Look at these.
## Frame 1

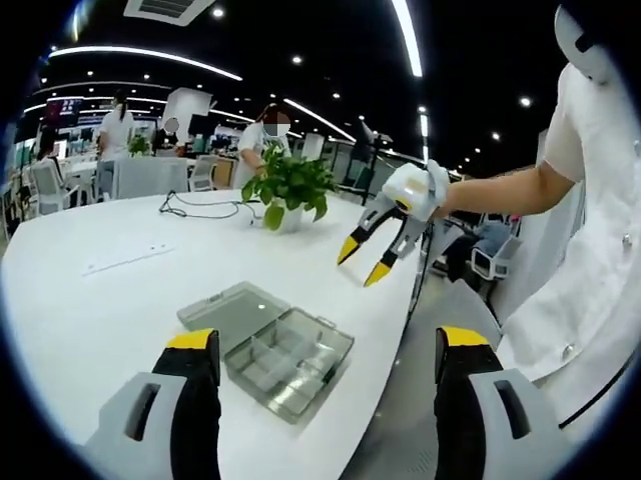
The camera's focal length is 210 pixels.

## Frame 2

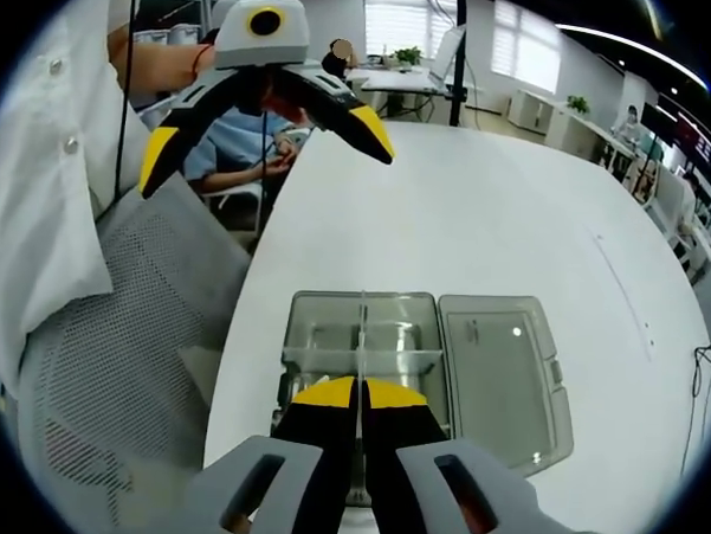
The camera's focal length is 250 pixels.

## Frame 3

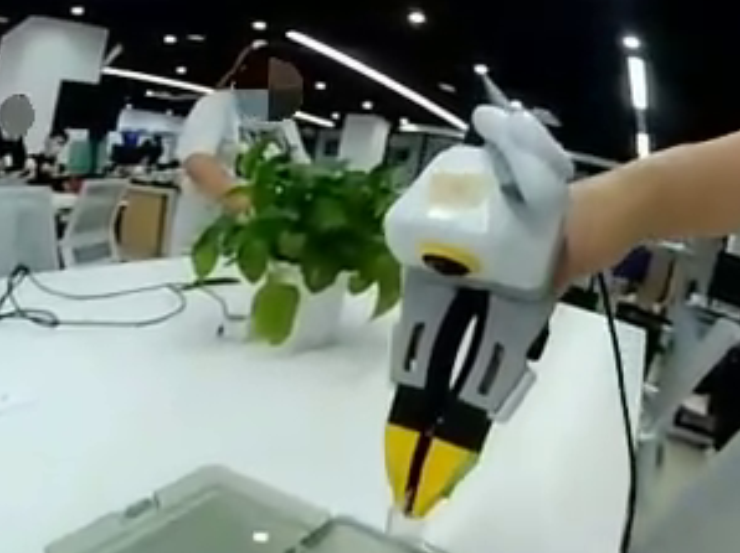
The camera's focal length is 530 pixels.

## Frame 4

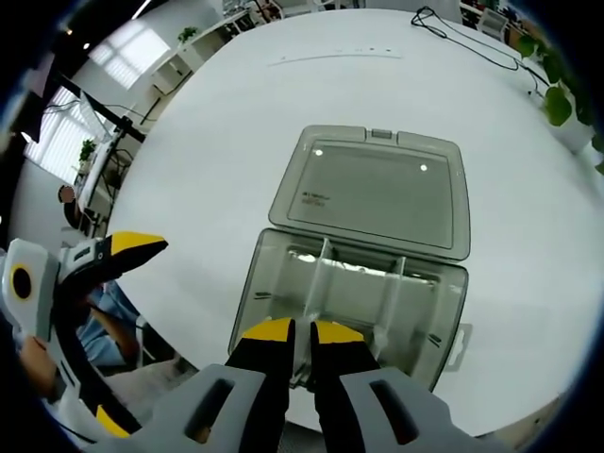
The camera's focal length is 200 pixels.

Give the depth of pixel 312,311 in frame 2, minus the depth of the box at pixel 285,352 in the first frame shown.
-7.9 centimetres

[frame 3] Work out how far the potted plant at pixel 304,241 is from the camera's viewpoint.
71.4 centimetres

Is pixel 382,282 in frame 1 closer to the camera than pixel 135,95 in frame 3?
Yes

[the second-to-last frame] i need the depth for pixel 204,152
146.9 centimetres

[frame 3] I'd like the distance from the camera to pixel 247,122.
161.2 centimetres

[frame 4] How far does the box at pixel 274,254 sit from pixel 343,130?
13.6 centimetres

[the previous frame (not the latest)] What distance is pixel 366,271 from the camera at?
74.6 centimetres

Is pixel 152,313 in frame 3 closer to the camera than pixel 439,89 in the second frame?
No

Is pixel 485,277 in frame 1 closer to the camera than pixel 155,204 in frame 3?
Yes

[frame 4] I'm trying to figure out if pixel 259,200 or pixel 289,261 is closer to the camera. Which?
Pixel 289,261

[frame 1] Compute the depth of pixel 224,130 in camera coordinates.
487.3 centimetres

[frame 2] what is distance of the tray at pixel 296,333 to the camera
18.8 centimetres

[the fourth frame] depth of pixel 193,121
34.9 centimetres

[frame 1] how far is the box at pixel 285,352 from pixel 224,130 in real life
624.2 centimetres

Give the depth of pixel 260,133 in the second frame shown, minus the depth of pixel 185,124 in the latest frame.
47.4 centimetres

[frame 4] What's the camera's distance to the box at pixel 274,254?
16.6 centimetres

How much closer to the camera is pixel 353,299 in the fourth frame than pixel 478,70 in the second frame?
293.6 centimetres

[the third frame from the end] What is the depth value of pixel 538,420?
13.2 centimetres

